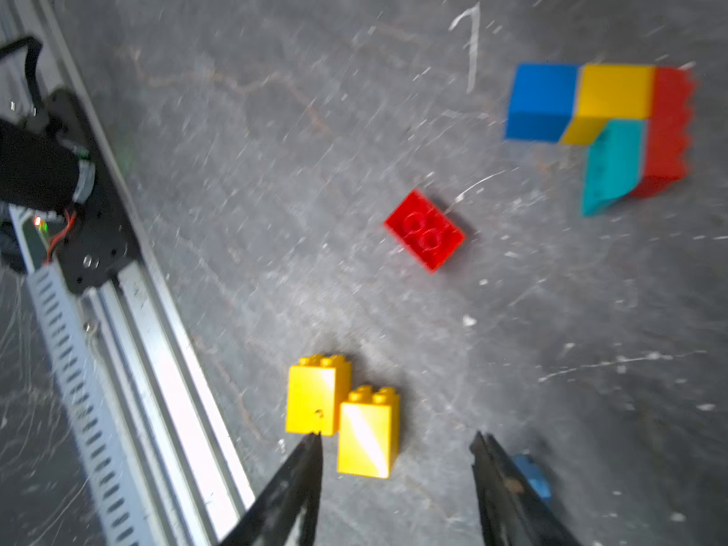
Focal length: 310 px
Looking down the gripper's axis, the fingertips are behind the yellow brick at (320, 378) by 3.3 inches.
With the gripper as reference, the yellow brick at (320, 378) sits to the left.
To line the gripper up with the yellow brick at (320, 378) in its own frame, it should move 2.1 inches to the left and 2.2 inches down.
